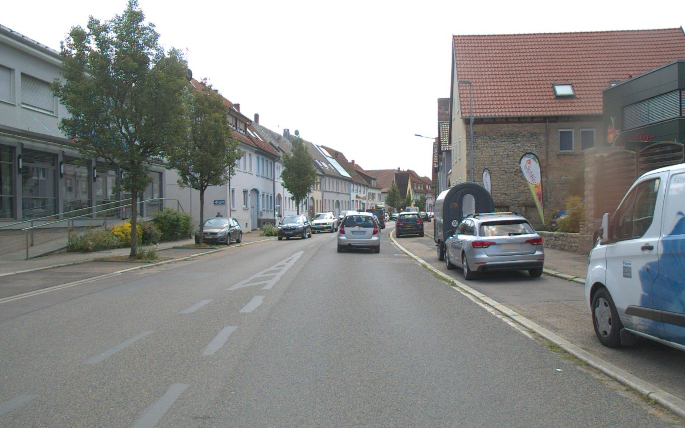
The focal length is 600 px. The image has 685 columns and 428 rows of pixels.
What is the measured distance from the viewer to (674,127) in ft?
85.5

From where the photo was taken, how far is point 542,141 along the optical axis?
1453 inches

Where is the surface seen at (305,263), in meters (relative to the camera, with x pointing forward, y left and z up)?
(18.17, 1.13, -1.43)

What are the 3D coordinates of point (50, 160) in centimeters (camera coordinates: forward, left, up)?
(2664, 1294, 225)

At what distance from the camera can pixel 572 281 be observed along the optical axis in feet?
39.4

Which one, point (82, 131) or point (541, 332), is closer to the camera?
point (541, 332)

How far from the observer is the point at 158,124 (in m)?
21.8

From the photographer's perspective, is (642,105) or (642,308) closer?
(642,308)

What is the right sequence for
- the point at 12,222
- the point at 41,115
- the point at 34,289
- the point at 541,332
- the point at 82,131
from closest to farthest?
the point at 541,332 < the point at 34,289 < the point at 82,131 < the point at 12,222 < the point at 41,115

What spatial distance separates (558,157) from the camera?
36.8 meters

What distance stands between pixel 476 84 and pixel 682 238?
3454cm

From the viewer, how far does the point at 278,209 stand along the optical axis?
61597 mm

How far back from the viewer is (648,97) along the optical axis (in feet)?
92.3

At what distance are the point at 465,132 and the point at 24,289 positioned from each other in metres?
28.6

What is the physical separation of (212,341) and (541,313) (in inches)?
193

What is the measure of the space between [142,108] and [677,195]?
65.6 feet

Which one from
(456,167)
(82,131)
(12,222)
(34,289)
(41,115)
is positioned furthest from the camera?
(456,167)

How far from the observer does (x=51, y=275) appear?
16604 millimetres

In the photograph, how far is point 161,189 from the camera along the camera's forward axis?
126 ft

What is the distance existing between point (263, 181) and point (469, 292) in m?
43.6

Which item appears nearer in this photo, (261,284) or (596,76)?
(261,284)

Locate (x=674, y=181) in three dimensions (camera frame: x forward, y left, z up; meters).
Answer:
(5.69, -3.19, 0.30)

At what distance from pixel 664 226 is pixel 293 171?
162ft
